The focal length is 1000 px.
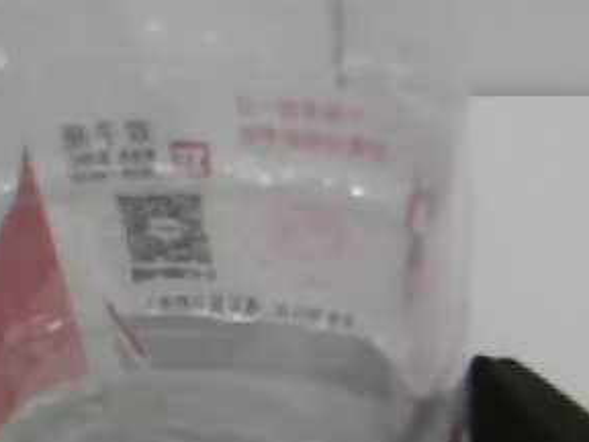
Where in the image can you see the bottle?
(68, 240)

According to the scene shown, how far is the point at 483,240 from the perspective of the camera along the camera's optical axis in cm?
31.4

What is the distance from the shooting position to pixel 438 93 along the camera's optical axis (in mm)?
376

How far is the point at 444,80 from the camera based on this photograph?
377 millimetres

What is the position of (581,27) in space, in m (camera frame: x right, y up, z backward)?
(0.100, 0.068, -0.370)

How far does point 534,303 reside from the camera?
0.947 feet

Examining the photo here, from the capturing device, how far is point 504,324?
0.28 meters

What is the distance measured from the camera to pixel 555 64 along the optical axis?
37.9cm

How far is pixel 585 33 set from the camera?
371 millimetres

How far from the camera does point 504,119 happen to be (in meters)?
0.37
